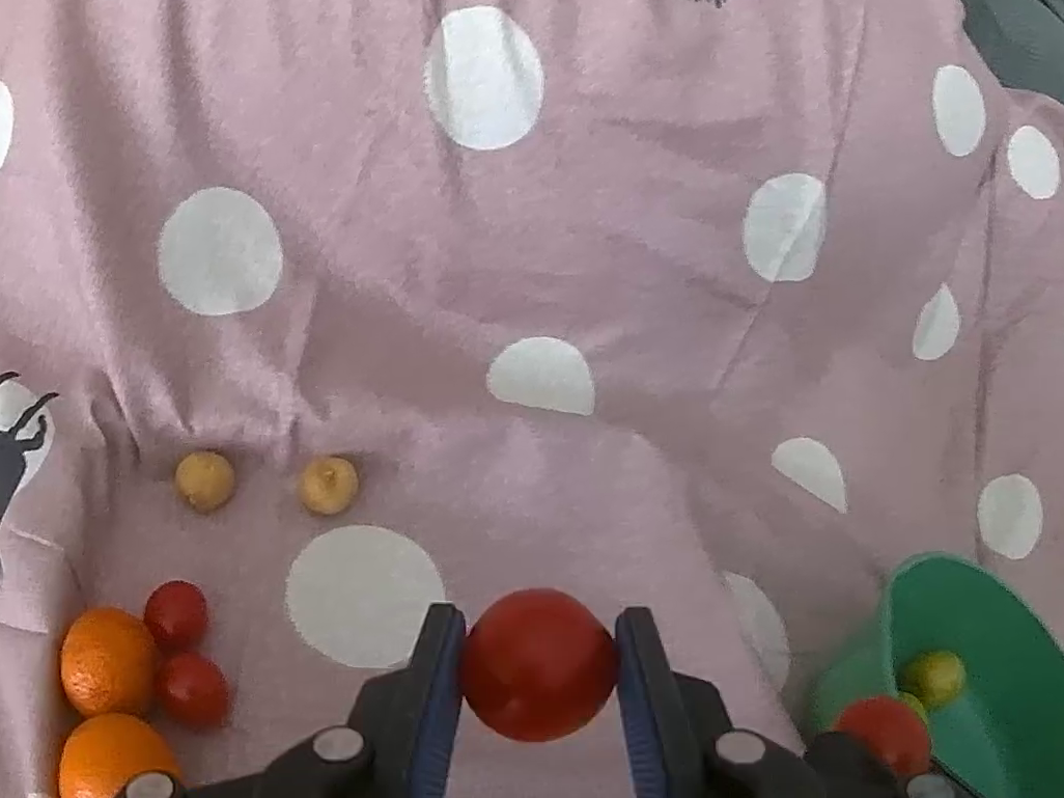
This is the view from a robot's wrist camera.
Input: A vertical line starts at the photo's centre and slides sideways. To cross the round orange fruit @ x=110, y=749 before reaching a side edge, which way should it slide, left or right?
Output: left
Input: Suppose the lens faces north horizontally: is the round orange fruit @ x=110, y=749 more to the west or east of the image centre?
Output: west
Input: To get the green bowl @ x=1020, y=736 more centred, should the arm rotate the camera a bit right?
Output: yes
